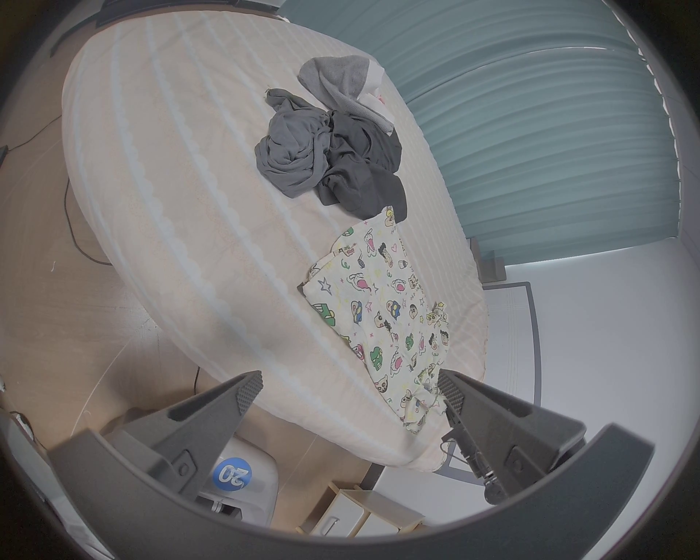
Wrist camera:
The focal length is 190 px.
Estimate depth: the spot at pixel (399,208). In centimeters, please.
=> 46.1 cm, roughly.
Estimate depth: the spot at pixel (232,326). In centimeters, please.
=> 20.6 cm, roughly.
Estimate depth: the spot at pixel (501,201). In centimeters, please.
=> 123.8 cm, roughly.
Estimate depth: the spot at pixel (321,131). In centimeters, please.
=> 26.5 cm, roughly.
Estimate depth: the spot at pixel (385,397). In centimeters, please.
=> 38.1 cm, roughly.
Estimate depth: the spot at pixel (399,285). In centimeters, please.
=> 47.6 cm, roughly.
